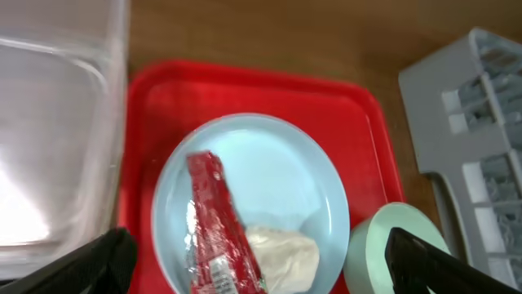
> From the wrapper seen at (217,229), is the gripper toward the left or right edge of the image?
right
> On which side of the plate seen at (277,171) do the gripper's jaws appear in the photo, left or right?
left
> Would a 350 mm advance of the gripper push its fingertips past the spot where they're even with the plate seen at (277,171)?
Yes.
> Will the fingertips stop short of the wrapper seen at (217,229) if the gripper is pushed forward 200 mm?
No.
